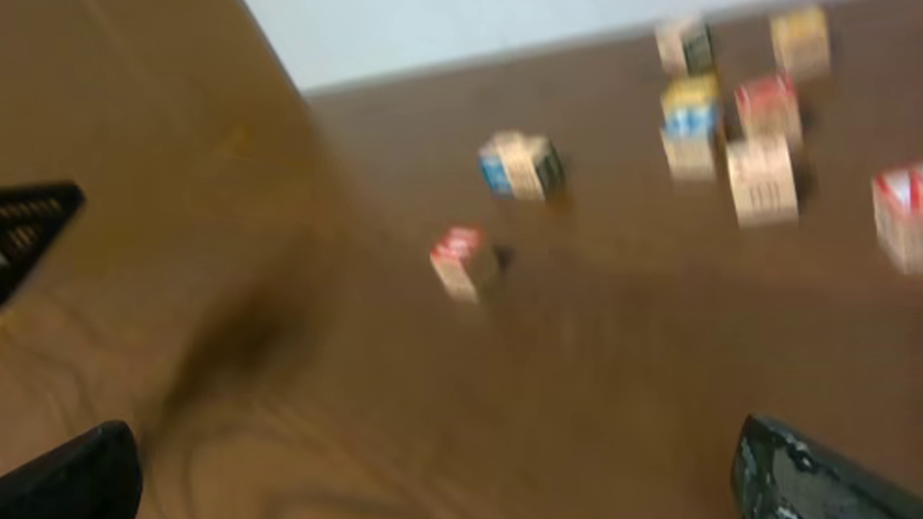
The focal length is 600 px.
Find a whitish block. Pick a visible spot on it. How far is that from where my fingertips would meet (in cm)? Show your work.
Where the fingertips would meet: pixel (423, 470), depth: about 9.5 cm
Whitish block: pixel (757, 156), depth: about 32.7 cm
Forward = object depth - fingertip depth = 32.7 - 9.5 = 23.2 cm
Right of the fingertips: about 18.2 cm
Down from the fingertips: about -8.6 cm
Distance = sqrt(forward^2 + right^2 + down^2) = sqrt(23.2^2 + 18.2^2 + (-8.6)^2) = 30.7 cm
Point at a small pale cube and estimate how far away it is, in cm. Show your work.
Pixel: (797, 26)
Opposite edges: (796, 10), (807, 76)
Size in the image = sqrt((807 - 796)^2 + (76 - 10)^2) = 67 px
True size: about 4.7 cm
Depth = focal length * true size / size in the image = 600 * 4.7 / 67 = 42.1 cm
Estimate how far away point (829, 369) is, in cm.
24.8
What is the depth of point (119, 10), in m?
0.901
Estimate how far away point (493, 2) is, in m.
0.714
